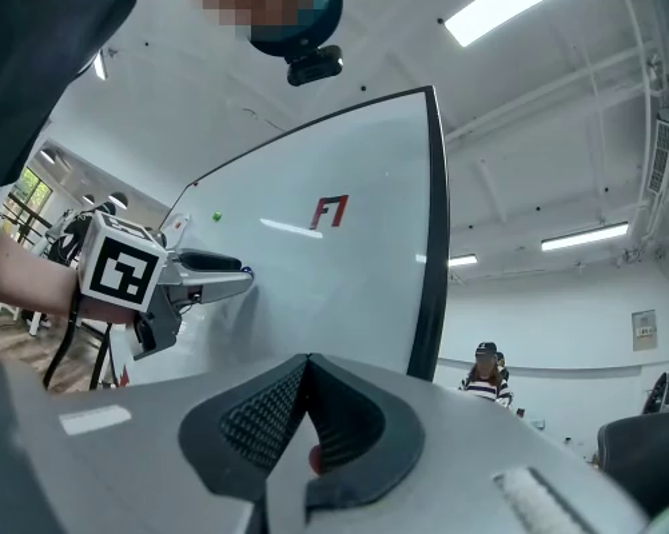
- farthest of pixel (313, 140) and pixel (411, 275): Pixel (313, 140)
- pixel (277, 174) distance from viewpoint: 40.9 cm
- distance camera to pixel (333, 172): 31.5 cm
